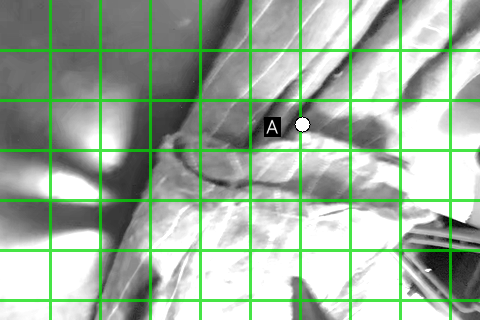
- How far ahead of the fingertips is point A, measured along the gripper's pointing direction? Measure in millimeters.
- around 35mm
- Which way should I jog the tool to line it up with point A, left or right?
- right
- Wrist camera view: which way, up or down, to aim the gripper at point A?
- up
